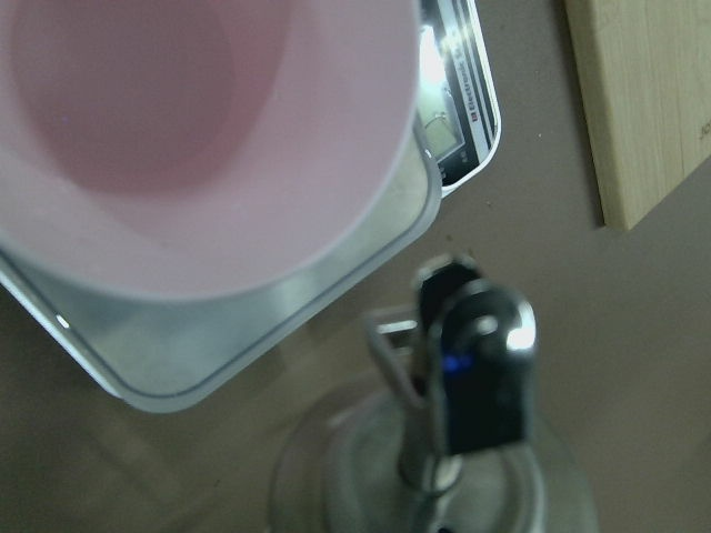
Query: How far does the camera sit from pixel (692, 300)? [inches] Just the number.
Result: 18.1
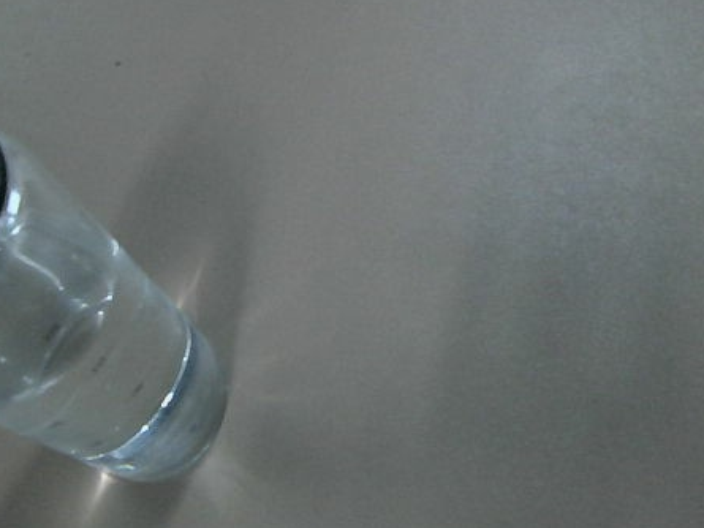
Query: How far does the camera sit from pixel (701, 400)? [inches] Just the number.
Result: 10.2
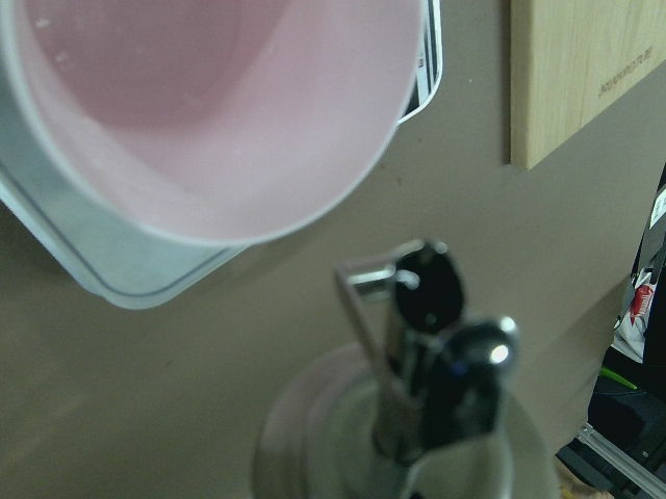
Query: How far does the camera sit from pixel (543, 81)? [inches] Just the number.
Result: 12.9
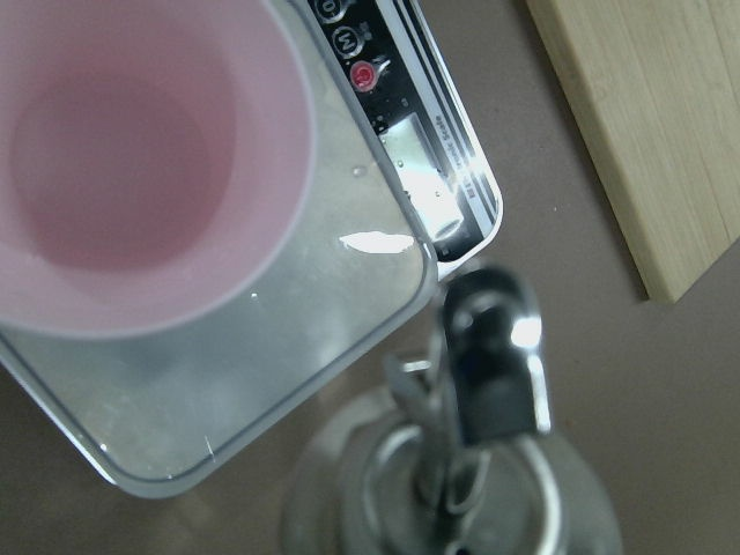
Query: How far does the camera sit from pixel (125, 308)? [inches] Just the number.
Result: 4.3
